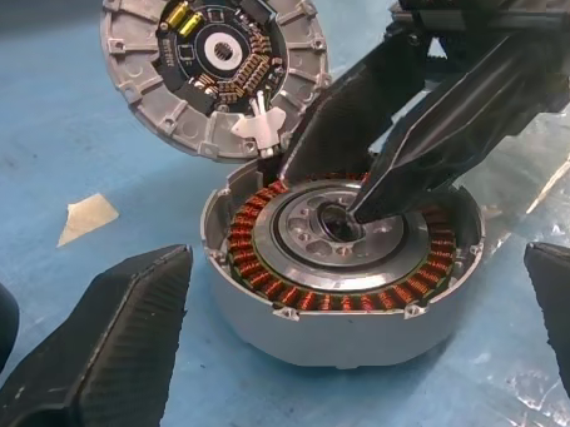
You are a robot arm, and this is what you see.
Verify: pixel 123,357 has smaller depth from the camera than pixel 506,172.
a. No
b. Yes
Answer: b
Measure pixel 491,400 to pixel 181,97, straight line.
a. 0.10 metres
b. 0.15 metres
c. 0.06 metres
Answer: b
please estimate depth for pixel 313,110
a. 0.18 metres
b. 0.05 metres
c. 0.35 metres
d. 0.09 metres
Answer: a
Could you figure out which of pixel 491,400 and pixel 181,97 is farther away?
a. pixel 491,400
b. pixel 181,97
Answer: b
